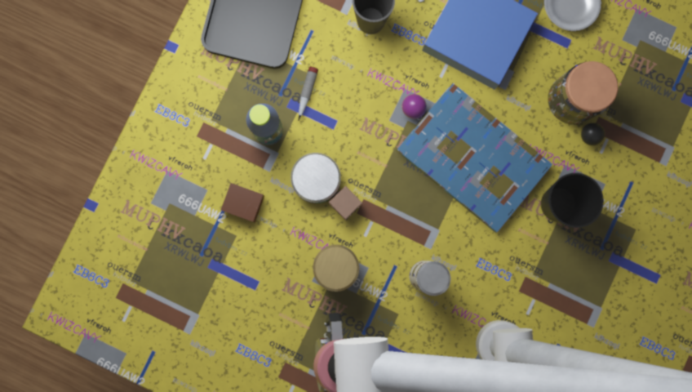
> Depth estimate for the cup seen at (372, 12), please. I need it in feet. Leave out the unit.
4.4
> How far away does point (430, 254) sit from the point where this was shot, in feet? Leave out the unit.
4.4
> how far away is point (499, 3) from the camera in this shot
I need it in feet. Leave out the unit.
4.3
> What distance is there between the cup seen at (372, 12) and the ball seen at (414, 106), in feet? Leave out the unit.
0.6
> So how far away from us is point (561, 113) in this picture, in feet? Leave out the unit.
4.3
